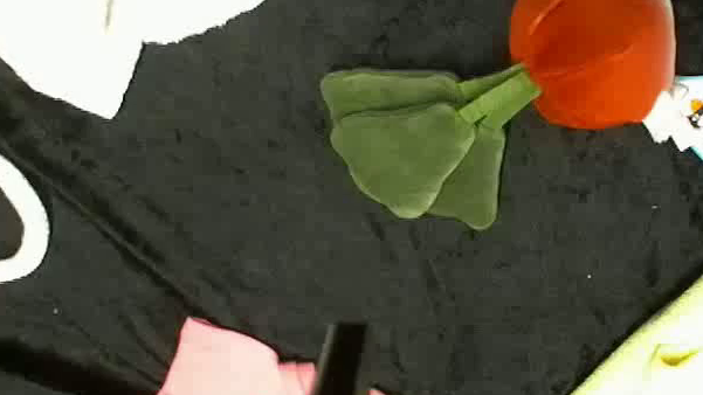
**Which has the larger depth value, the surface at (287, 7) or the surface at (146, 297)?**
the surface at (146, 297)

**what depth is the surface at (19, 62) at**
481 millimeters

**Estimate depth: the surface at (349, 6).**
453 millimeters

